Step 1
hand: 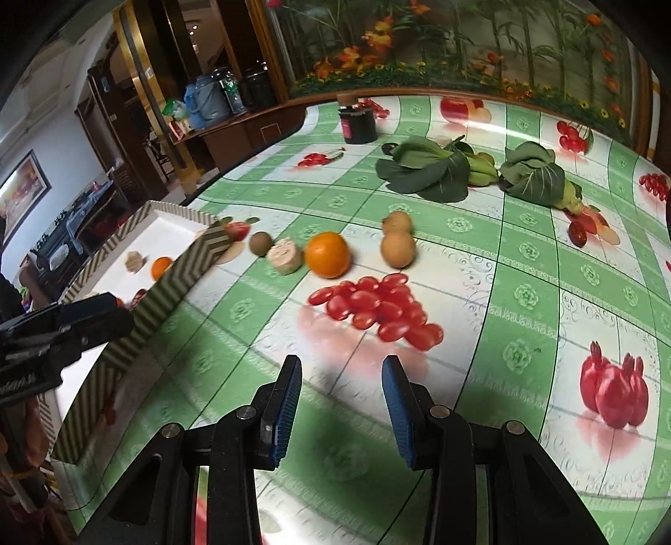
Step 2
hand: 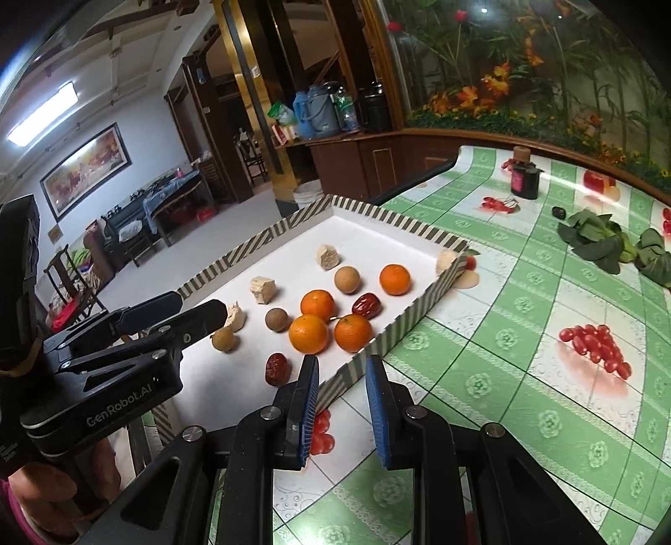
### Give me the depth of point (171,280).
Looks like 218.4 cm.

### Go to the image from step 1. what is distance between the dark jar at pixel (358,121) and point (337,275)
That's roughly 30.1 cm.

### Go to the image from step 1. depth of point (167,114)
Estimated at 119.1 cm.

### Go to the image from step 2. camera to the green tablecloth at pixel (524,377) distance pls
Close to 15.7 cm.

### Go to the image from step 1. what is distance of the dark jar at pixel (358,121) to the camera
33.6 cm from the camera.

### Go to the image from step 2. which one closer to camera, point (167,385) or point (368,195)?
Point (167,385), by the look of it.

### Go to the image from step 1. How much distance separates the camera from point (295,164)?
35.9 cm, roughly.

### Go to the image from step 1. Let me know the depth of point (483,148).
Around 30.5 cm.

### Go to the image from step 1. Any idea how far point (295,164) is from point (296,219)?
Best guess: 16.4 cm.

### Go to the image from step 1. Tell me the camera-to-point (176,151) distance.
The depth is 157.8 cm.

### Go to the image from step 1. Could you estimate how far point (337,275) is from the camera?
Close to 18.8 cm.

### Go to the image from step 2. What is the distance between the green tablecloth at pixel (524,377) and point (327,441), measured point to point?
About 15.9 cm apart.

